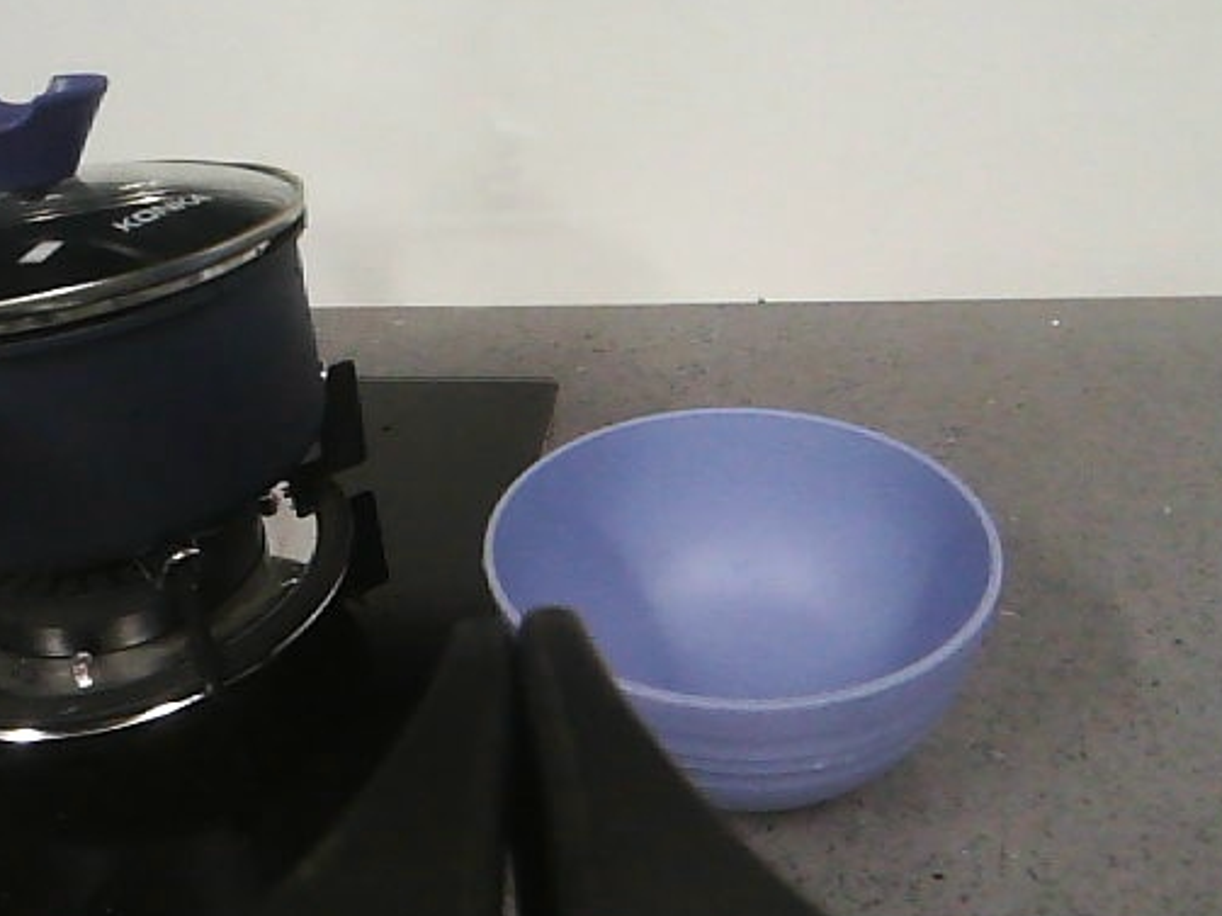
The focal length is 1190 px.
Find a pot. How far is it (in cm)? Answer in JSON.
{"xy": [64, 360], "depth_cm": 34.6}
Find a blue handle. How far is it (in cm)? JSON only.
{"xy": [10, 146], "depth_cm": 38.6}
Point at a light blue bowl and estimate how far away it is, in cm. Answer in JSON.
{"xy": [783, 574], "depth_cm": 42.6}
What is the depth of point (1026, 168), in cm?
62.2
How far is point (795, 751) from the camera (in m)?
0.30
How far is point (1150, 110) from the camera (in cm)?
60.0
